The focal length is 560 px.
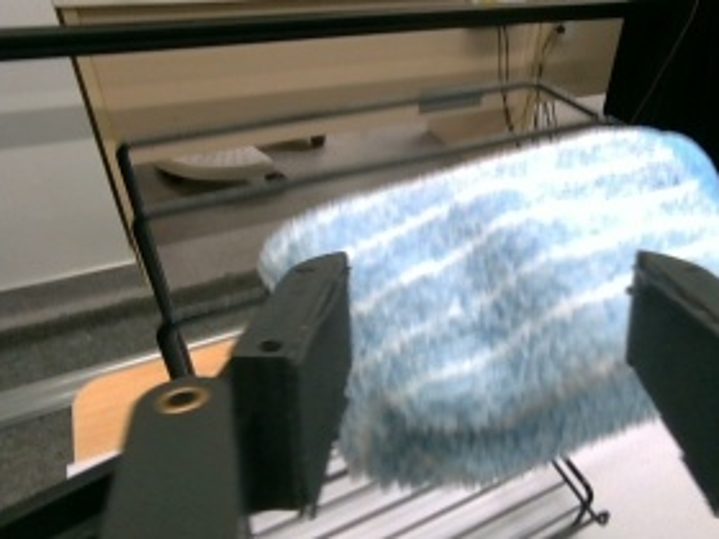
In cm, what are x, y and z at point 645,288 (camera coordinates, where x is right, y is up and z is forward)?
(4.7, -0.3, 8.7)

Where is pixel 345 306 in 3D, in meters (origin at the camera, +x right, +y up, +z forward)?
(-0.002, -0.006, 0.094)

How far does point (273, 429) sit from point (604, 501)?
378 mm

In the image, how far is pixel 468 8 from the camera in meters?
1.089

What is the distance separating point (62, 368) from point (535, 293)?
4.519 feet

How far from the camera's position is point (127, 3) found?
114.2cm

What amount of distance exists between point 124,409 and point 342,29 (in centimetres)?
79.4

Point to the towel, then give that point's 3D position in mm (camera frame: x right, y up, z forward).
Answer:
(504, 291), at (34, -5, 129)

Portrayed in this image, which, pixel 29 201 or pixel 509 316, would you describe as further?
pixel 29 201

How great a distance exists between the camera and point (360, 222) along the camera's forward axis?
147 millimetres

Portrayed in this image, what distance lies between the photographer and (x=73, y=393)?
4.089 feet

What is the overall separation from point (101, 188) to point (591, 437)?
138.8 cm

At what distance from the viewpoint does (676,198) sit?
0.506ft

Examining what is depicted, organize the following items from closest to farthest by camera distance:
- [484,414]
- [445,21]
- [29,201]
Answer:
[484,414] < [445,21] < [29,201]

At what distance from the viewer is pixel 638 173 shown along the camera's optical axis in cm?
16.0

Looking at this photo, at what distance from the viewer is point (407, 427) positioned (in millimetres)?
117

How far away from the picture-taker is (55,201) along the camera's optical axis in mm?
1317

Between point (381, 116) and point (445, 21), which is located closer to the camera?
point (445, 21)
